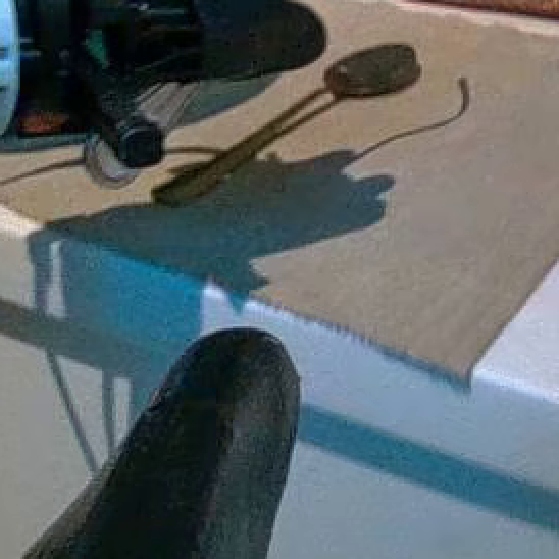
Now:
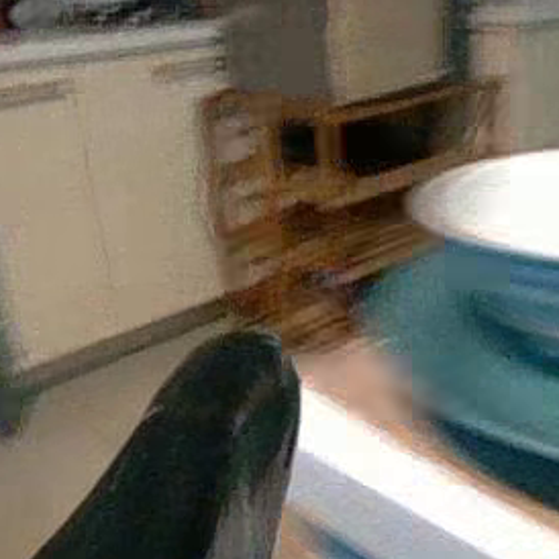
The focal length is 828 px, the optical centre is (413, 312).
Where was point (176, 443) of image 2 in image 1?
on the gripper
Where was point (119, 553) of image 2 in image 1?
on the gripper
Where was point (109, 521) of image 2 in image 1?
on the gripper
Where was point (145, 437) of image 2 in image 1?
on the gripper
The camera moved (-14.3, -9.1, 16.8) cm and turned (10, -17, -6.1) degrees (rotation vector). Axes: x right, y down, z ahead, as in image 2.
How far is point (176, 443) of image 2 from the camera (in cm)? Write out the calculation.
Same point in image 1: it moves with the camera, so can't triangulate
Estimated depth ≈ 7.3 cm
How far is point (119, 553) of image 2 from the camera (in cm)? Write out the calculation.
Same point in image 1: it moves with the camera, so can't triangulate
Estimated depth ≈ 6.2 cm
